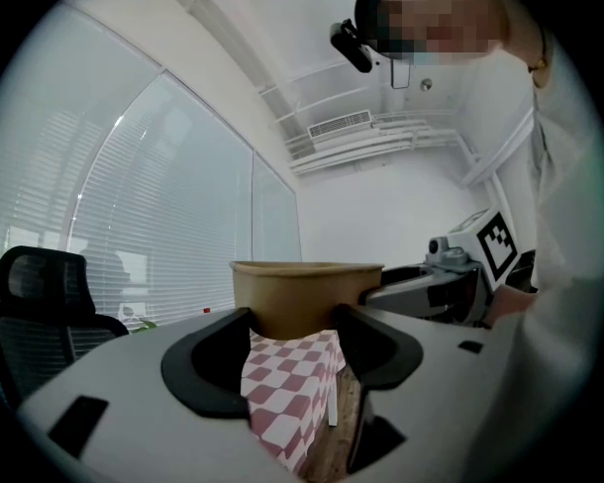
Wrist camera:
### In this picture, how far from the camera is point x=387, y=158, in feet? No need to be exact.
about 7 ft

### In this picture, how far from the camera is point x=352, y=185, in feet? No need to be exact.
about 8 ft

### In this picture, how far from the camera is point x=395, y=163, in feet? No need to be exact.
about 7 ft

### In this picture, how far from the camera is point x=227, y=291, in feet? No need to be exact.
about 3 ft

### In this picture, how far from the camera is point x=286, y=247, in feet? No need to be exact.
about 6 ft

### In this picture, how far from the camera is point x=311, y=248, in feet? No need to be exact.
about 8 ft

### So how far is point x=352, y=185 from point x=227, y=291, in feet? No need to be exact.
about 8 ft

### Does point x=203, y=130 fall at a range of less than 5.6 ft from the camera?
yes

